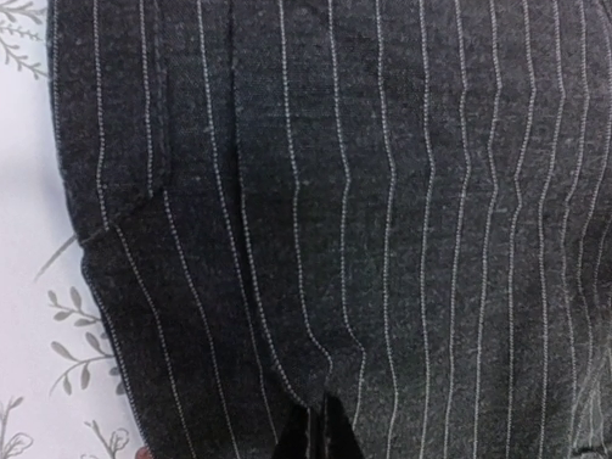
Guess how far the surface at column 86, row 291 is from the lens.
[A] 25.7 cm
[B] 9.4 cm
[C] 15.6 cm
[B]
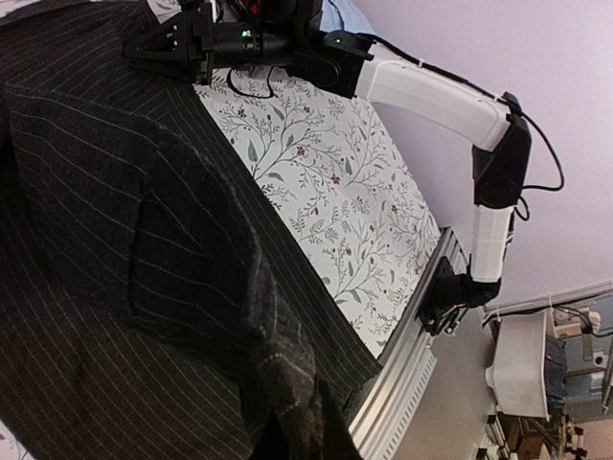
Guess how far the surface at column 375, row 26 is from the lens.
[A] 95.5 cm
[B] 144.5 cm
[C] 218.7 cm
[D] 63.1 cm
[D]
